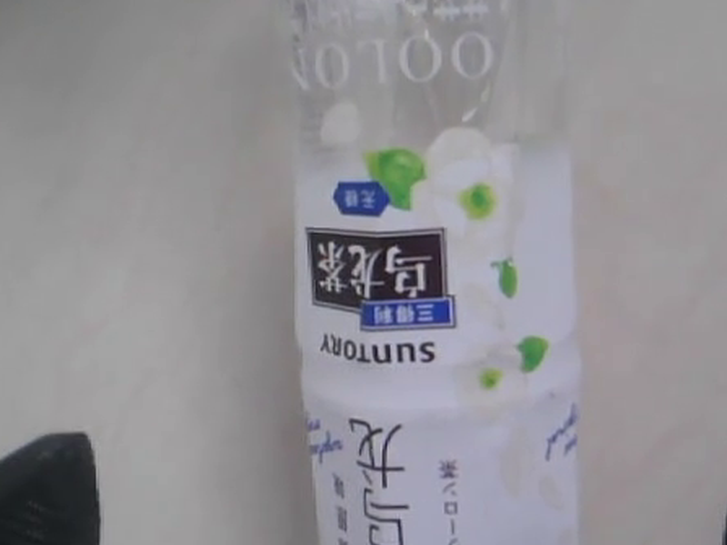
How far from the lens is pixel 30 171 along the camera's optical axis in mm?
229

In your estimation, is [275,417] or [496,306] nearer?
[496,306]

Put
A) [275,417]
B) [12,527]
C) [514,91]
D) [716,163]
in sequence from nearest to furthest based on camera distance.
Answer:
[12,527], [514,91], [716,163], [275,417]

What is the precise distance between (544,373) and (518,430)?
0.013m

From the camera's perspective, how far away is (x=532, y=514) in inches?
6.48

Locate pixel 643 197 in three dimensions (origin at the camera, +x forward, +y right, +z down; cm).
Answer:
(20.7, 7.4, -2.0)

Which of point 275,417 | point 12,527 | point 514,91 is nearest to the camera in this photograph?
point 12,527

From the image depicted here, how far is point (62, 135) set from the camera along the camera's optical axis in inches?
8.92

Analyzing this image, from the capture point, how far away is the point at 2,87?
0.745ft

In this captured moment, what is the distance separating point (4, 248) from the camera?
0.233 m

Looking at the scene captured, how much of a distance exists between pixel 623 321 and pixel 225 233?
111 mm

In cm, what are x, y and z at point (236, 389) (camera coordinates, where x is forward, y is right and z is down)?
(23.0, -3.6, 3.3)

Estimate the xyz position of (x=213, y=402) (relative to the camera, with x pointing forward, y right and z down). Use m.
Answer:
(0.231, -0.042, 0.037)

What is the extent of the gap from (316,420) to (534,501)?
0.162ft

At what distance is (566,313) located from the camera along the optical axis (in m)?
0.166

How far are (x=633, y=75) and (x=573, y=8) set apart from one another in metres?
0.023

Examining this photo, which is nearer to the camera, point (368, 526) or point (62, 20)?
point (368, 526)

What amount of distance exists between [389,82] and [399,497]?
3.21 inches

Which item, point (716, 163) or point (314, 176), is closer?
point (314, 176)

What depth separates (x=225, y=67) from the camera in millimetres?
218

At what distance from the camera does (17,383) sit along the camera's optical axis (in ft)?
0.782

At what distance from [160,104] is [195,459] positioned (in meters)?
0.100

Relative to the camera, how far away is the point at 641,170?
206 millimetres
